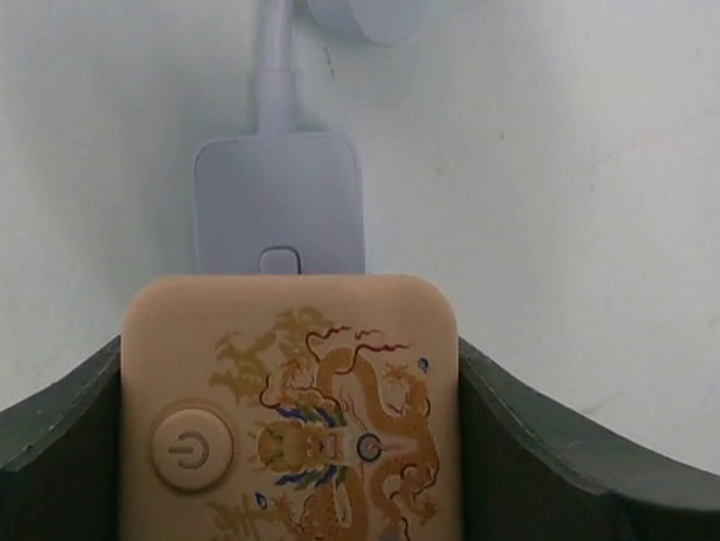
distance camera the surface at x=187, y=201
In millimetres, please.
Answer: Estimated at 195 mm.
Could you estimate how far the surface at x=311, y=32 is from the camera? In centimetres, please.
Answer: Its depth is about 19.1 cm.
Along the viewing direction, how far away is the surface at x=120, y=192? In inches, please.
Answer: Estimated at 7.6 in.
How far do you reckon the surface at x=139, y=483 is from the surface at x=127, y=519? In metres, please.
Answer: Best guess: 0.006 m.
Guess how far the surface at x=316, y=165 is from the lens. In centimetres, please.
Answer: Looks like 18.1 cm.
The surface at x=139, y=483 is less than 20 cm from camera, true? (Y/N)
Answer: Y
